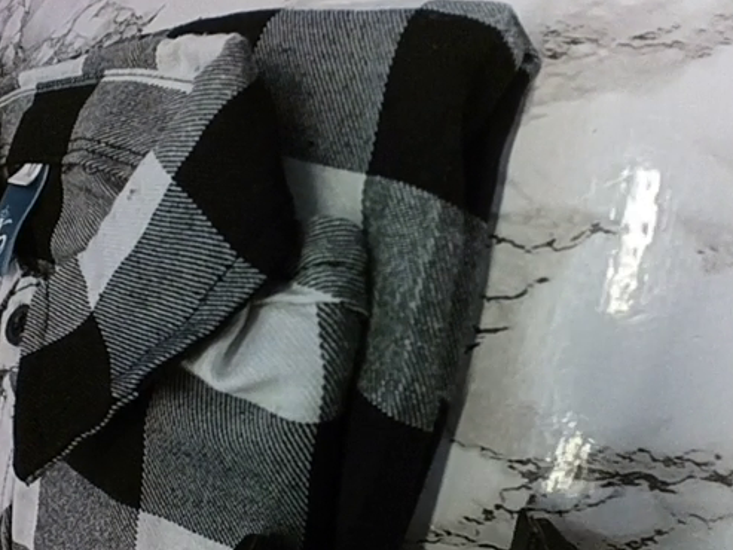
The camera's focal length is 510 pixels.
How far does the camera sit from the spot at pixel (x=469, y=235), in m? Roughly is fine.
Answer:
about 0.10 m
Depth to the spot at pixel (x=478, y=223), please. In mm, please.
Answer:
about 100 mm
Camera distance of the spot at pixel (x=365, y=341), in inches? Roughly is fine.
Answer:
about 4 in
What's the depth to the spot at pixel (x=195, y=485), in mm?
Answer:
about 93 mm
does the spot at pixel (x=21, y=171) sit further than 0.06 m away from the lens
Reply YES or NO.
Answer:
YES
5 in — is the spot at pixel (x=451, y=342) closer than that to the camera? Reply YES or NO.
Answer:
YES
